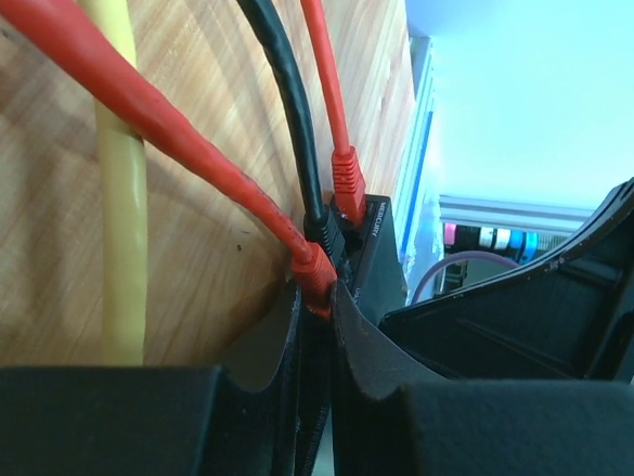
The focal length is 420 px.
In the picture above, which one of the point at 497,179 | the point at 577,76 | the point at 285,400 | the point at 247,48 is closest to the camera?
the point at 285,400

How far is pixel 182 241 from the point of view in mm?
97

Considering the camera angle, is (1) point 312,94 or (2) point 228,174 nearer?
(2) point 228,174

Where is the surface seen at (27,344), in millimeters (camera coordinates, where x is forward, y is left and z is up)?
(65, 45, -16)

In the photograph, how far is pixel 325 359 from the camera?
0.488 ft

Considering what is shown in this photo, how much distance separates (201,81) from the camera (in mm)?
95

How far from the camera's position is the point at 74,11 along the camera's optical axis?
0.167 feet

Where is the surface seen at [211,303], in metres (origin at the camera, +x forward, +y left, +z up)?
(0.111, 0.028, -0.017)

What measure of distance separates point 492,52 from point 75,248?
40.9cm

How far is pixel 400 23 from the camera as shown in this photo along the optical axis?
268mm

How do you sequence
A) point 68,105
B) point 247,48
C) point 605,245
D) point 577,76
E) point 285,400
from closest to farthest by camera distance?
point 68,105 → point 285,400 → point 247,48 → point 605,245 → point 577,76

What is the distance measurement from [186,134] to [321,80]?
0.078 meters

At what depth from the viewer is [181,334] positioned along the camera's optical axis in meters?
0.101

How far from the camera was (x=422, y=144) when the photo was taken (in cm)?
40.2

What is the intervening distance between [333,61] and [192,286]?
0.083 metres

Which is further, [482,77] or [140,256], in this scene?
[482,77]

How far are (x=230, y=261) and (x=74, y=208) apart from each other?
0.052 meters

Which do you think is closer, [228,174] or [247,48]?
[228,174]

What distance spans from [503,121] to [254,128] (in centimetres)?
42.2

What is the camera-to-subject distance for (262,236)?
13.3cm

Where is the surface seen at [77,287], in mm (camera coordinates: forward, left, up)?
(72, 41, -9)

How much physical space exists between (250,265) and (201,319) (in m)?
0.026

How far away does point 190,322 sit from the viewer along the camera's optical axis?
10.3 centimetres
